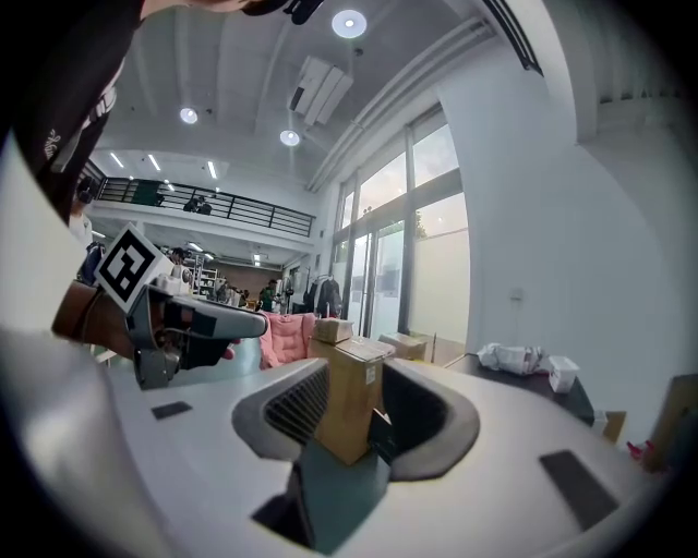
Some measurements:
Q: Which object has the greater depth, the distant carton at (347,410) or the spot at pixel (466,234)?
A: The spot at pixel (466,234)
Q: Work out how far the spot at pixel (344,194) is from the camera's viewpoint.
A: 4.50 m
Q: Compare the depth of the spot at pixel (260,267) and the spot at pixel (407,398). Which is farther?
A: The spot at pixel (260,267)
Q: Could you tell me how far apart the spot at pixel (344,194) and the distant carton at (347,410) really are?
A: 4.90 m
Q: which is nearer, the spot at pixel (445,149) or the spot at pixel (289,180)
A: The spot at pixel (445,149)
